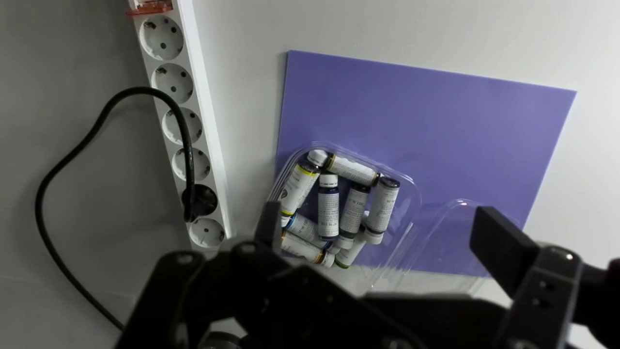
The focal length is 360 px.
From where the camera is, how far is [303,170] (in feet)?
1.22

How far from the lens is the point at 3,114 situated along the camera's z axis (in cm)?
39.0

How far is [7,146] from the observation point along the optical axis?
403 millimetres

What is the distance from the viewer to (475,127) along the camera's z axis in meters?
0.41

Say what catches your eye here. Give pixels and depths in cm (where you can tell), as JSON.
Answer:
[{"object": "white power strip", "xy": [200, 111], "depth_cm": 35.8}, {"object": "clear plastic container", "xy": [411, 182]}, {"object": "purple mat", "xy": [426, 121], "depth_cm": 40.4}, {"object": "black cable", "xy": [39, 204]}]

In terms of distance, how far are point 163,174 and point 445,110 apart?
1.099 feet

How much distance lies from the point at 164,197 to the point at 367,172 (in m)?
0.24

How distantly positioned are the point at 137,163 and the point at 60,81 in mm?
113

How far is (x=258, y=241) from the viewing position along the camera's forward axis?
0.406ft

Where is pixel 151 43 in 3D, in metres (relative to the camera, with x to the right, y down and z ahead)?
(-0.152, -0.126, 0.339)

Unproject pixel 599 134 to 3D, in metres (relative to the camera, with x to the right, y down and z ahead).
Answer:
(0.336, -0.048, 0.416)

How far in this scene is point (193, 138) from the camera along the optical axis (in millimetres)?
375

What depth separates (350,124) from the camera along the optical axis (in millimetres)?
403

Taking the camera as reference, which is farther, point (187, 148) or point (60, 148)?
point (60, 148)

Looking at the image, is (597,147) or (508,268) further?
(597,147)

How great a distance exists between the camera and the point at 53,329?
19.95 inches

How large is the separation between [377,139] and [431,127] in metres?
0.06

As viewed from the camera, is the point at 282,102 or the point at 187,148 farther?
the point at 282,102
